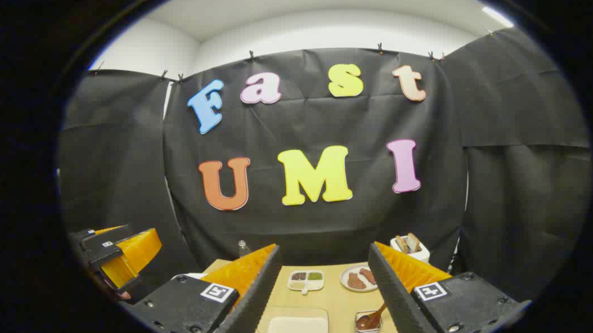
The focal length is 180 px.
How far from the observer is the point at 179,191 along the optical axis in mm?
893

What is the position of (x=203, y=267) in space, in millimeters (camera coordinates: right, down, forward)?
(-669, 742, 906)

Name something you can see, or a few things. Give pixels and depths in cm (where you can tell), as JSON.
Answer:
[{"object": "small chopstick holder", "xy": [366, 327]}, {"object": "toaster", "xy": [408, 246], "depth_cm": 56.8}, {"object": "rice tray", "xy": [299, 327]}, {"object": "rice cooker", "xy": [200, 276]}]

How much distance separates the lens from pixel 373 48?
2.848 ft

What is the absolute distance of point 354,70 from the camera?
86.5 centimetres

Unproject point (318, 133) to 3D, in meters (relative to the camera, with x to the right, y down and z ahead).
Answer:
(0.106, -0.185, 0.878)

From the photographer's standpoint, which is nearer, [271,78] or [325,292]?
[325,292]

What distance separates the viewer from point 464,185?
698mm

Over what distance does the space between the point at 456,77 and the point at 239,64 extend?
54.20 inches

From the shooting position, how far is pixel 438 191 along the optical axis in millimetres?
741

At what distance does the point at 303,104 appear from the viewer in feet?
2.91

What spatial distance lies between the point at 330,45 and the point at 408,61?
1.730 ft

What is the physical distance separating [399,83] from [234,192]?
116.0 cm

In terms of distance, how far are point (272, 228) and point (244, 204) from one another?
0.20 metres

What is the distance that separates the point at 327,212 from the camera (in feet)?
2.76

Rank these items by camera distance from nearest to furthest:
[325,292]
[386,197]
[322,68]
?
[325,292] → [386,197] → [322,68]

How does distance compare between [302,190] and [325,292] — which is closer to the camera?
[325,292]

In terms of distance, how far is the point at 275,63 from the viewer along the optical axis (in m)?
0.91
